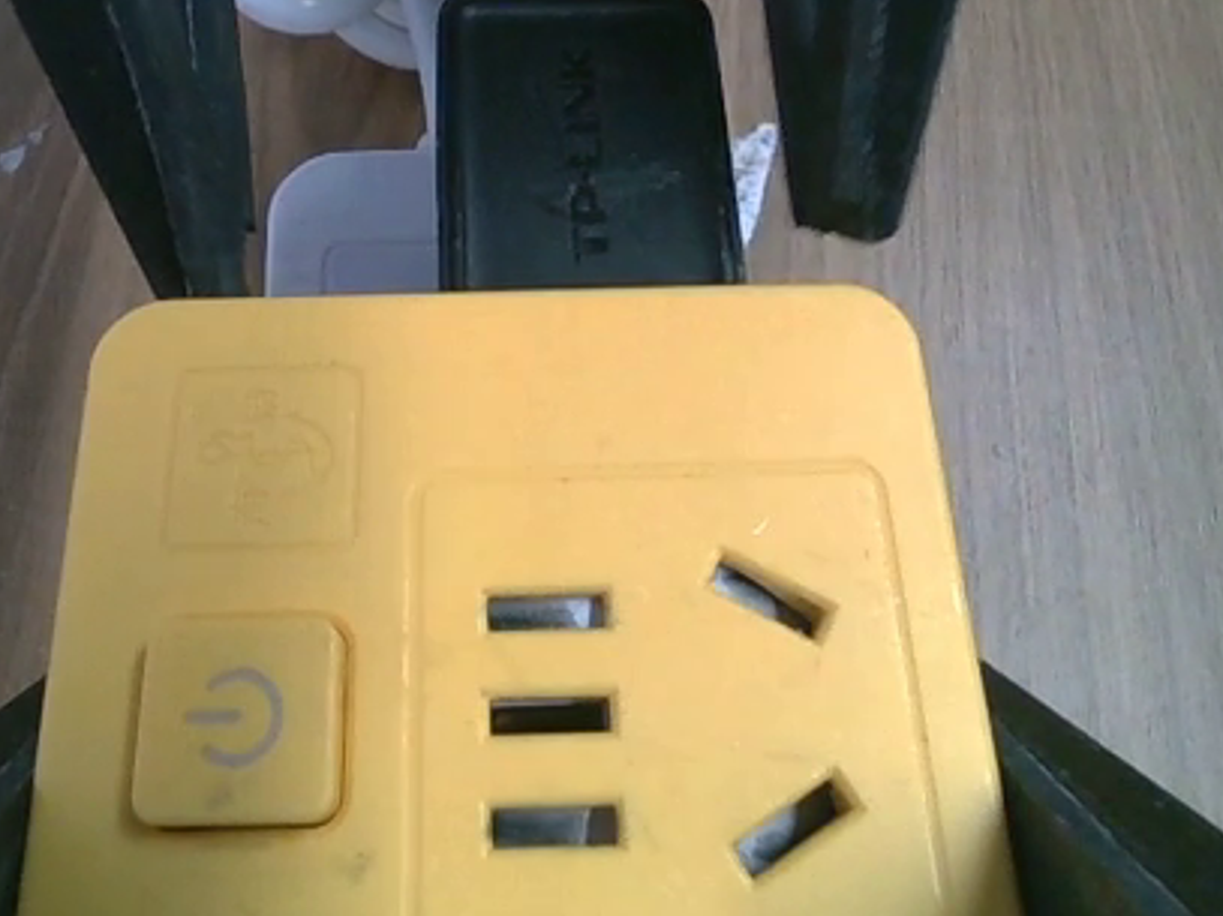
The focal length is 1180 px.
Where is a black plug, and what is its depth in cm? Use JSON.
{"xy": [578, 88], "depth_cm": 10.5}
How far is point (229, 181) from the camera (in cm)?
10.4
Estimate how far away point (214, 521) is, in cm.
7.7
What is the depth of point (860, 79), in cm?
9.0
